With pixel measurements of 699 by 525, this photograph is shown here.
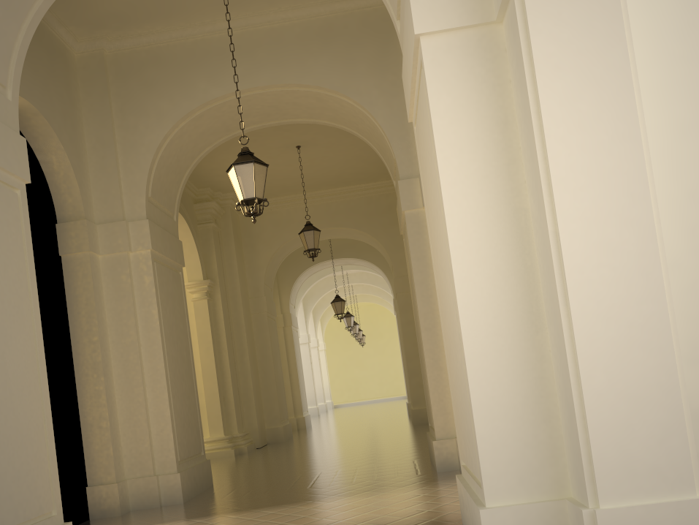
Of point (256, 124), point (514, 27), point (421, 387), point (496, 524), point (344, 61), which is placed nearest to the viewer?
point (496, 524)

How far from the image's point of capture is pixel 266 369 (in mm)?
17171

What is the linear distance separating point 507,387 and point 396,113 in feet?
19.2

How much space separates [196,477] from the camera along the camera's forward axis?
915 cm

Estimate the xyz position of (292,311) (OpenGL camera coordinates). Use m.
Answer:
(-2.02, -1.75, -22.61)

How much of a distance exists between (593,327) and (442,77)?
194 centimetres

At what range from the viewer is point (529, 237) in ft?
14.0

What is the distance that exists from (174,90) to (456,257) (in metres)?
6.56

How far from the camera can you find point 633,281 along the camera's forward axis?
378 cm

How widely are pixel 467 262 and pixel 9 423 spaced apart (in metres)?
3.83

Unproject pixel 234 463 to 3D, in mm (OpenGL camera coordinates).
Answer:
(-2376, -4140, -12770)

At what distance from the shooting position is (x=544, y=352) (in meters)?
4.13

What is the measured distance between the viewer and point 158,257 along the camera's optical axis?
9418 millimetres

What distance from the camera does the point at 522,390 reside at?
4.09 meters

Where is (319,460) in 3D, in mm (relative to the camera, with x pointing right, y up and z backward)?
(-554, -3640, -11454)

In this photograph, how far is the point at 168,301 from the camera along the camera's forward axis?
373 inches

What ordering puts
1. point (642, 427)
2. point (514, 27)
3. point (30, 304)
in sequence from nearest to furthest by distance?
1. point (642, 427)
2. point (514, 27)
3. point (30, 304)

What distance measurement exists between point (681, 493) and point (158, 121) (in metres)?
8.17

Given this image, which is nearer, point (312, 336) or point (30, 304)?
point (30, 304)

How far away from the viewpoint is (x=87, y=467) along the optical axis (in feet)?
27.0

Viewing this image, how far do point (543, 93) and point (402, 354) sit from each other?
17935mm

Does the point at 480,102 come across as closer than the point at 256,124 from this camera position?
Yes
